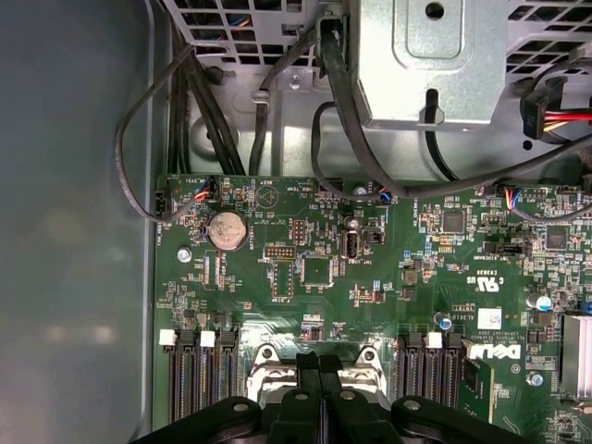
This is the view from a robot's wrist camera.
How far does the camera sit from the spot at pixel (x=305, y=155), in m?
0.213 m
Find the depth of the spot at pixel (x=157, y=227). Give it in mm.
200 mm
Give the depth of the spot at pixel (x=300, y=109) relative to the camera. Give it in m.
0.213 m
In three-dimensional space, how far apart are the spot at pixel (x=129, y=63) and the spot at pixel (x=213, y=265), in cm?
10.7 cm
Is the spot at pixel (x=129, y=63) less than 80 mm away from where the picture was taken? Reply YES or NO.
NO
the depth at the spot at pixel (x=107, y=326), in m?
0.157 m
